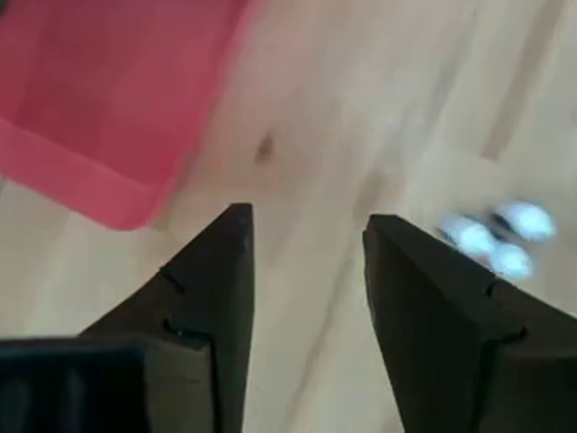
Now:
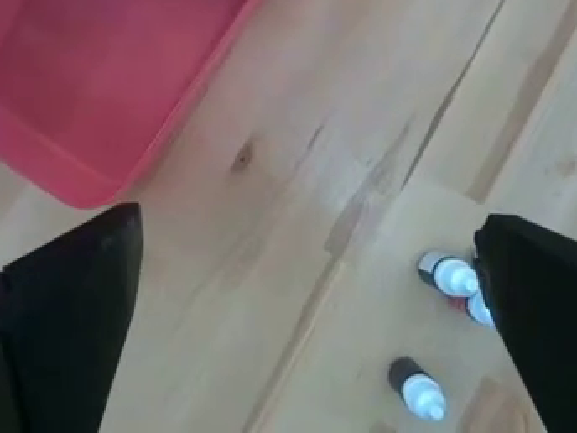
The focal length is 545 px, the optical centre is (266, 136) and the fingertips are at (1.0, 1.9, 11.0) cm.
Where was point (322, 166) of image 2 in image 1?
[340, 145]
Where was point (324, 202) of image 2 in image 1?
[346, 177]
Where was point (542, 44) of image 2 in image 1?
out of view
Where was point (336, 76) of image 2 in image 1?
[342, 58]
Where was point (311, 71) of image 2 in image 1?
[317, 57]
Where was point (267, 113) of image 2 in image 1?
[281, 102]
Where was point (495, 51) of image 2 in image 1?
[498, 7]
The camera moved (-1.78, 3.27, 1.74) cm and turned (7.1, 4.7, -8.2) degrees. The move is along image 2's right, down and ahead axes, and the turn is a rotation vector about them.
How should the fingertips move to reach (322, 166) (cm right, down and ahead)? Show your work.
Match in image 1: (340, 145)
Lens distortion: small
Corrected for the turn = (340, 145) rotated by (-7.1, -4.7, 8.2) degrees = (289, 220)
Shift in y = 220 - 166 = 54 px
Pixels from centre = 220 - 136 = 84 px
Depth = (focal length · move down - pixels from centre · move ahead) / shift = (545 · 3.27 - 84 · 1.74) / 54 = (1782.15 - 146.16) / 54 = 1635.99 / 54 = 30.3 cm
Right of the camera = (x - centre x) · depth / focal length = (322 - 266) · 30.3 / 545 = 3.1 cm
Down from the camera = (y - centre y) · depth / focal length = (166 - 136) · 30.3 / 545 = 1.7 cm
From the fingertips = (right, down, depth) - fingertips = (3.1, 1.7, 30.3) - (1.0, 1.9, 11.0) = (2.1, -0.2, 19.3) cm
Between the fingers? no
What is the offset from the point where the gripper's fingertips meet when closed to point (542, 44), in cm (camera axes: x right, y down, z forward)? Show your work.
Match in image 1: out of view, so can't triangulate
Depth by eye ≈ 31.0 cm
Right of the camera ≈ 15.9 cm
Down from the camera ≈ -5.3 cm
From the fingertips = (right, down, depth) - fingertips = (15.9, -5.3, 31.0) - (1.0, 1.9, 11.0) = (14.9, -7.2, 20.0) cm
Between the fingers? no
